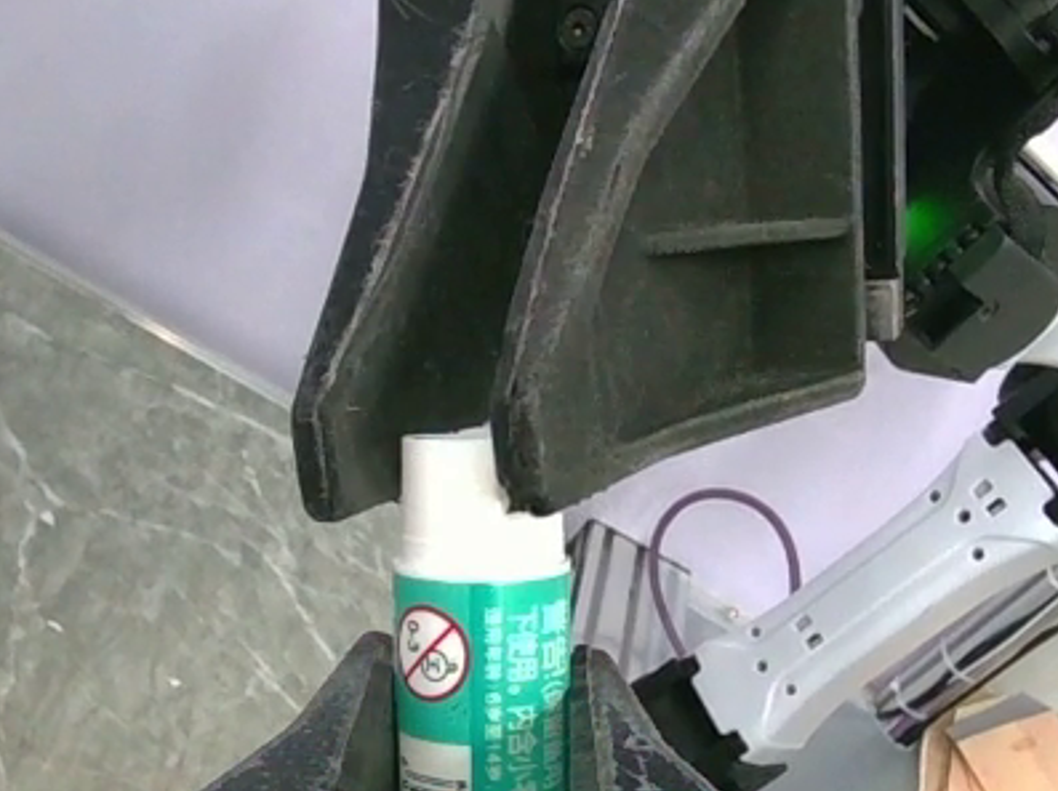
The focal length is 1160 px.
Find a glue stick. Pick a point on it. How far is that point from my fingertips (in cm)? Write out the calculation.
Where the fingertips would meet: pixel (498, 664), depth ~ 14.9 cm
Glue stick: pixel (481, 576), depth ~ 11.5 cm
Forward = object depth - fingertip depth = 11.5 - 14.9 = -3.4 cm
Right of the fingertips ~ 0.0 cm
Down from the fingertips ~ -1.3 cm
Total distance = sqrt(forward**2 + right**2 + down**2) = sqrt((-3.4)**2 + 0.0**2 + (-1.3)**2) = 3.6 cm
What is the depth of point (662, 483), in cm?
88.6
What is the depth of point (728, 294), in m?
0.149
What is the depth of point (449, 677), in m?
0.116
